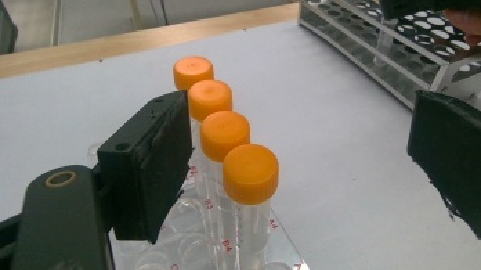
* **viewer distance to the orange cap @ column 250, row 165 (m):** 0.109
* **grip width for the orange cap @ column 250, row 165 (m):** 0.020
